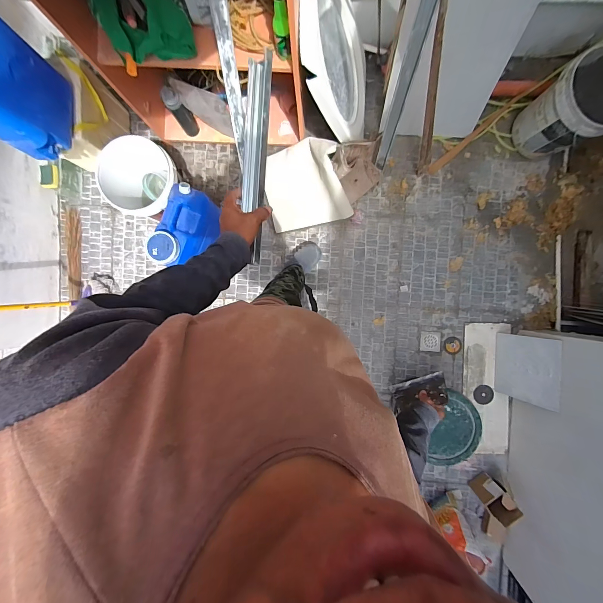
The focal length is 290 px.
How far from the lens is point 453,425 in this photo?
124.4 centimetres

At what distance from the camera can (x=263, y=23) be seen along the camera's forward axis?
1.09 m

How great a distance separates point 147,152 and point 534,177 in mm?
2082

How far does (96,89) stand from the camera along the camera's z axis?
4.922 ft

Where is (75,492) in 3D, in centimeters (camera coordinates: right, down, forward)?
(-9.3, 7.9, 11.7)

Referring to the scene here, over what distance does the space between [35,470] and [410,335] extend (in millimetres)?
1658

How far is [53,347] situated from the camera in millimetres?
156

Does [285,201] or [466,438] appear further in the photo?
[285,201]

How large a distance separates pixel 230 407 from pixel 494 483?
1944mm

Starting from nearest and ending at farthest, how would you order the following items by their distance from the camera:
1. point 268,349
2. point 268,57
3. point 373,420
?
point 268,349 < point 373,420 < point 268,57

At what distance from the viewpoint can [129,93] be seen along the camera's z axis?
1.38m

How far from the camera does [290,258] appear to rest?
1589 millimetres

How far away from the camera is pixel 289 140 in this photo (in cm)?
157.1

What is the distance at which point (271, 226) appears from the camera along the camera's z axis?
5.278 ft

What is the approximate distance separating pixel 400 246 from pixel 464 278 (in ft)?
1.31

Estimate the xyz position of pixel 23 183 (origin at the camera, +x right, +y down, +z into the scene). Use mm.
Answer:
(-1463, -616, 1565)

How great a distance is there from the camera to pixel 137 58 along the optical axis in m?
1.00

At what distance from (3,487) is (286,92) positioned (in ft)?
5.83

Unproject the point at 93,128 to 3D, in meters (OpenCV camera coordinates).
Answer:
(-0.988, -0.819, 1.416)

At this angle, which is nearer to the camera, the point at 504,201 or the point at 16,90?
the point at 16,90

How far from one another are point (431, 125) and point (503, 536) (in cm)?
226.1

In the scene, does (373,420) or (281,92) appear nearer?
(373,420)

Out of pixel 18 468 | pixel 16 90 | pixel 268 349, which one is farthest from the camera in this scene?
pixel 16 90
